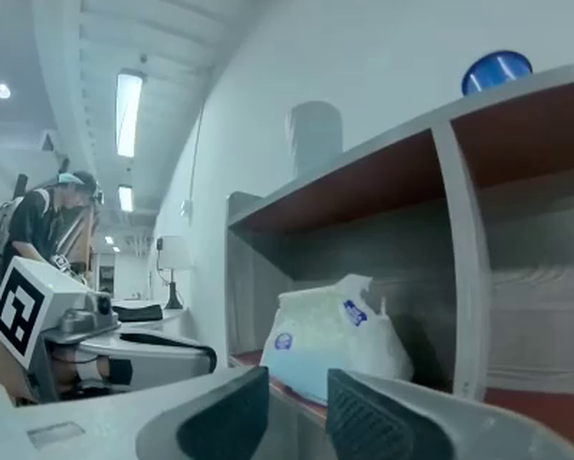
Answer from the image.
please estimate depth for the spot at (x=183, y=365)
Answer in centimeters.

13.8

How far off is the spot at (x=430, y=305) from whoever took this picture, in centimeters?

19.9

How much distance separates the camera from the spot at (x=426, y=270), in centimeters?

21.2

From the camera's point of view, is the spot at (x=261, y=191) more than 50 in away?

no

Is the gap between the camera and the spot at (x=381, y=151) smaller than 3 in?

no

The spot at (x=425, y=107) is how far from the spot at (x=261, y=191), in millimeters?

404

